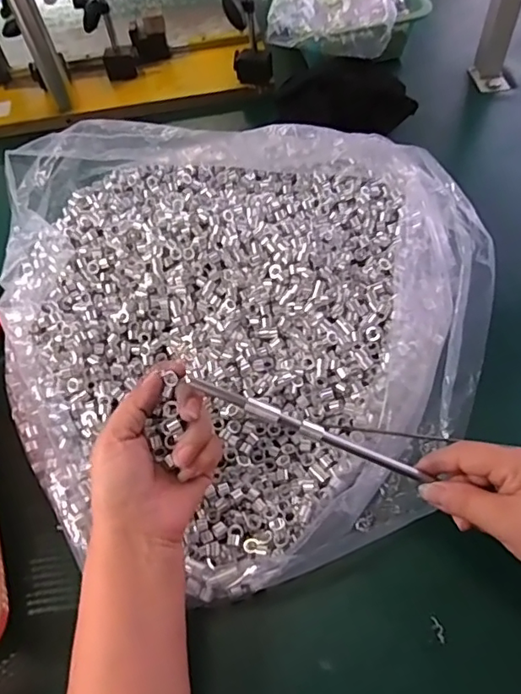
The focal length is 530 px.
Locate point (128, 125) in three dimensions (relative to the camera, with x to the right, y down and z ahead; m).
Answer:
(-0.121, -0.204, 0.487)

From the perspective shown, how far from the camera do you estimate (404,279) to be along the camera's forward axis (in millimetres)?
474

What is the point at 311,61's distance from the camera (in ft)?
2.520

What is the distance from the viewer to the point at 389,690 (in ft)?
1.197

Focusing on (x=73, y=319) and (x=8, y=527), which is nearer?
(x=8, y=527)

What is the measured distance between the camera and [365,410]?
1.456 feet

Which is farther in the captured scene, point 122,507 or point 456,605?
point 456,605

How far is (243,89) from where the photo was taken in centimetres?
74.4

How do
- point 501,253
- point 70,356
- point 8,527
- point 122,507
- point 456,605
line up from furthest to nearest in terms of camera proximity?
point 501,253
point 70,356
point 8,527
point 456,605
point 122,507

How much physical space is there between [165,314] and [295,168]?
0.219 metres

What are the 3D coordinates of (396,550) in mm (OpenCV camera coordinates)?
(102, 152, 405)

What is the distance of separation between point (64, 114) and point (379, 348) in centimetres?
56.3

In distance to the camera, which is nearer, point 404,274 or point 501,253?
point 404,274

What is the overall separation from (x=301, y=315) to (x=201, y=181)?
20.1cm

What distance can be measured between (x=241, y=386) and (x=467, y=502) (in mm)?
209

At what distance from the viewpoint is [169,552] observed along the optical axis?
0.352 m

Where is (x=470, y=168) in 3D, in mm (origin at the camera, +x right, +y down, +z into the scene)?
(265, -225, 671)

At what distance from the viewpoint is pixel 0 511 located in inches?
17.61

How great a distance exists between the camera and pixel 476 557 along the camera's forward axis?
1.298 ft

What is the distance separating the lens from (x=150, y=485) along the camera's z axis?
36.0cm

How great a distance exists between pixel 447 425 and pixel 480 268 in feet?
0.424

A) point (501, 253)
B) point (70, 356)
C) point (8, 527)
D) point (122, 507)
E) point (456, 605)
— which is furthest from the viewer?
point (501, 253)

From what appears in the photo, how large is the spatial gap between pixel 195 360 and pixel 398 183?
0.873 ft
